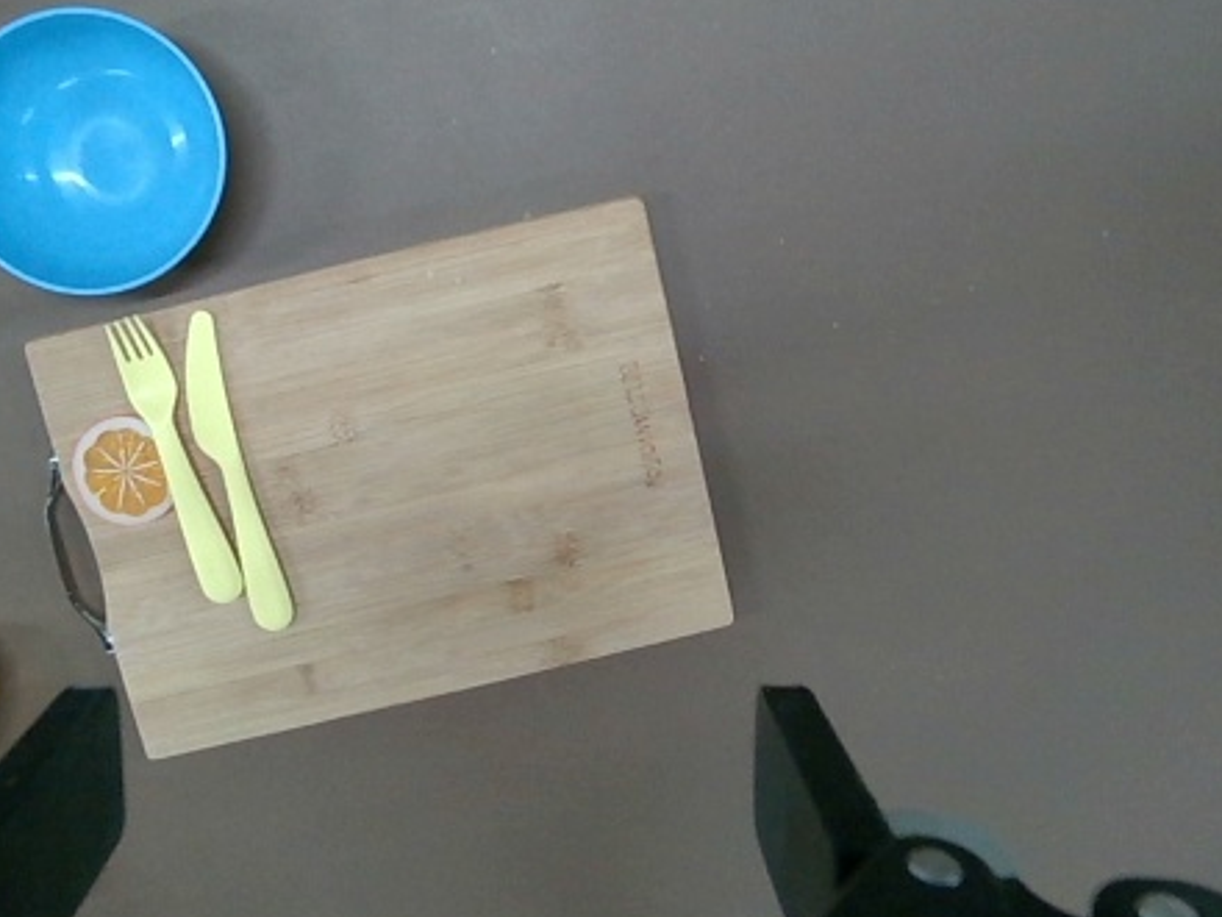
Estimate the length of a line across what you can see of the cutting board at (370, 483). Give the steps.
Real span: about 32.3 cm
Edges: (91, 548), (687, 411)
Span in pixels = sqrt((687 - 91)^2 + (548 - 411)^2) = 612 px
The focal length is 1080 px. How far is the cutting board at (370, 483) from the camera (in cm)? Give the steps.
Distance from the camera = focal length * real span / span in pixels = 1080 * 32.3 / 612 = 57.0 cm
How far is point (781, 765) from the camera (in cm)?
13.5
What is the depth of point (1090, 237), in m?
0.58
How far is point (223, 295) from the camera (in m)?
0.56
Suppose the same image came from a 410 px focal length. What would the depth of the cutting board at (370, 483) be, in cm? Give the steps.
Distance from the camera = focal length * real span / span in pixels = 410 * 32.3 / 612 = 21.6 cm
